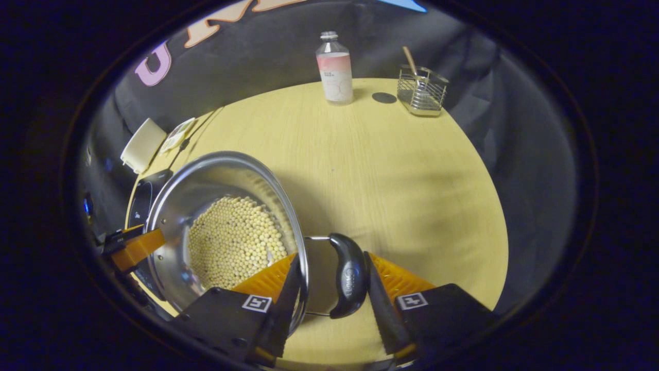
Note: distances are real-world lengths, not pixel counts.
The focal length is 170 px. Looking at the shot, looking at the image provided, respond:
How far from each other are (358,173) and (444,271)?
0.635ft

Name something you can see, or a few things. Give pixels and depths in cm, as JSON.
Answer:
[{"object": "bottle", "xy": [335, 70], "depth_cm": 23.0}]

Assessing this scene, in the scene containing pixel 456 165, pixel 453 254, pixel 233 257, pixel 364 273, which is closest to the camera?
pixel 364 273

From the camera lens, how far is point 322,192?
0.725 feet

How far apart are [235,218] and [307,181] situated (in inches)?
4.96

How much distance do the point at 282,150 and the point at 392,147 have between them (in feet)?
0.602

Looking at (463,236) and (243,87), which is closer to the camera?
(463,236)

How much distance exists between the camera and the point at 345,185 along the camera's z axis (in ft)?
0.730

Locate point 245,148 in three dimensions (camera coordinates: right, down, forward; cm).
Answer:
(-16.7, -9.3, 28.8)

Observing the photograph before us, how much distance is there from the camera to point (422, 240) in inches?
6.79

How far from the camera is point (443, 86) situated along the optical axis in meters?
0.198

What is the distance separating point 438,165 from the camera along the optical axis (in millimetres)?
220

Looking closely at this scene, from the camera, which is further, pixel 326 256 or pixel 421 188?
pixel 421 188

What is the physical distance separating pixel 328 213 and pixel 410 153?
0.167 meters

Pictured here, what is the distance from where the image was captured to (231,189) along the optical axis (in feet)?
0.707

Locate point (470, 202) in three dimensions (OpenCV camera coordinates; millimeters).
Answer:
(212, 21, 183)

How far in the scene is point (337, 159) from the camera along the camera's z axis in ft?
0.806

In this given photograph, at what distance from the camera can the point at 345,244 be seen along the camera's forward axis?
122 millimetres
